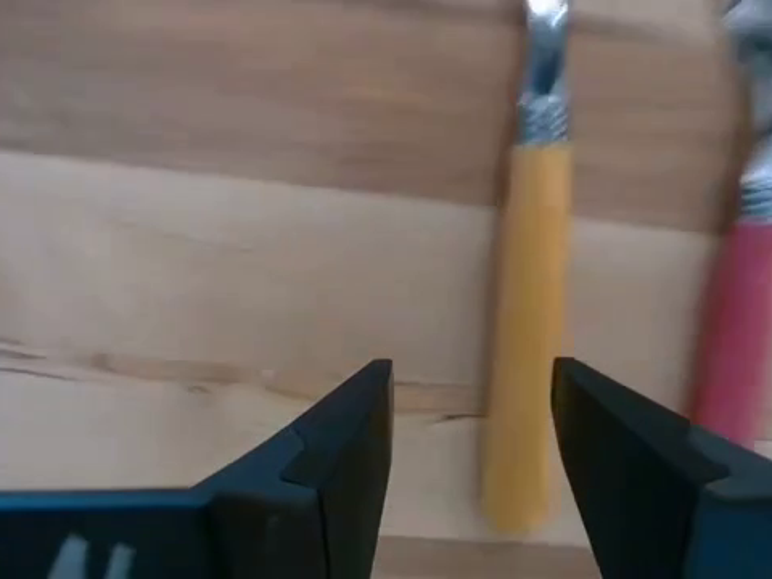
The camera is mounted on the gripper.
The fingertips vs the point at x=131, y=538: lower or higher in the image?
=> Higher.
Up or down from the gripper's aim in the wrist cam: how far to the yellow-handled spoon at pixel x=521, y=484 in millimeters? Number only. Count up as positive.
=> -39
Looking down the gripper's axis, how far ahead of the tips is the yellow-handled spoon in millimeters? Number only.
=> 13
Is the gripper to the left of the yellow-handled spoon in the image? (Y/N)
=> Y.
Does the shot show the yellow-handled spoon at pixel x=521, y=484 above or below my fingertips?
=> Below.
